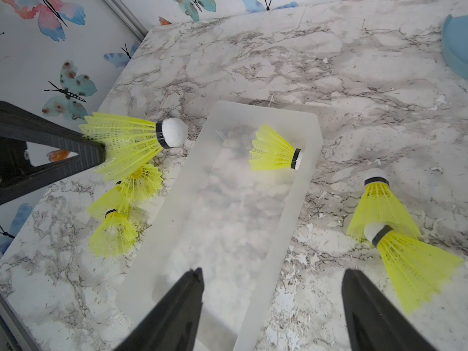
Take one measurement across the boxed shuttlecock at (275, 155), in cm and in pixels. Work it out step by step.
True size ≈ 4.8 cm
Edge pixels: (275, 131), (275, 169)
Size in pixels = 169 - 131 = 38 px
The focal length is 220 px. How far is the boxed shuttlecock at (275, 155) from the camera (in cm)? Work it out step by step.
Distance = focal length × true size / size in pixels = 220 × 4.8 / 38 = 27.8 cm
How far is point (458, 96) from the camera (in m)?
0.276
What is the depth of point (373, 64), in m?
0.340
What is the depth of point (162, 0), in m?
0.578
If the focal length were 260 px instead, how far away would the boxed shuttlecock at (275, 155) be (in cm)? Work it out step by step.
Distance = focal length × true size / size in pixels = 260 × 4.8 / 38 = 32.8 cm
